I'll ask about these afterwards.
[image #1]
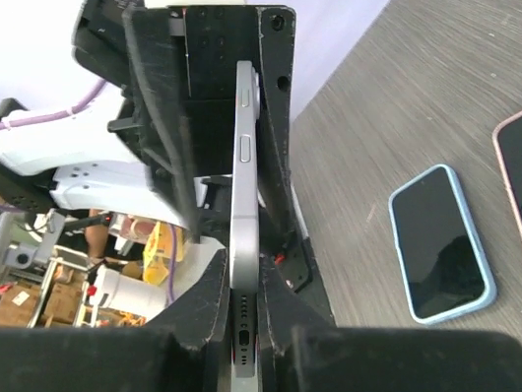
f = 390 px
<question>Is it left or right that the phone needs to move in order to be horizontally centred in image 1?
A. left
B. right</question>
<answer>A.</answer>
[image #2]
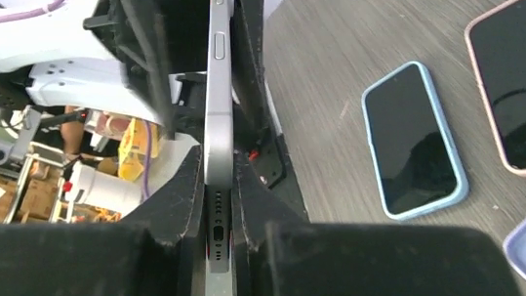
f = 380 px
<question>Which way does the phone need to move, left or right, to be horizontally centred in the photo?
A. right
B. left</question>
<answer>B.</answer>
